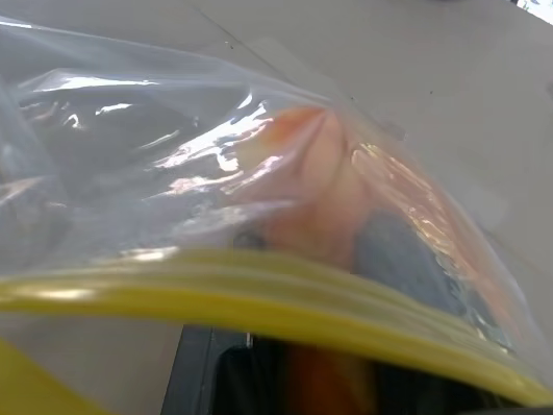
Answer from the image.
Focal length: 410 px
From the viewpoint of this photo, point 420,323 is 7.5 cm away.
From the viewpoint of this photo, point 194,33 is 22.8 cm away.
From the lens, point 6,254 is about 11.6 cm away.
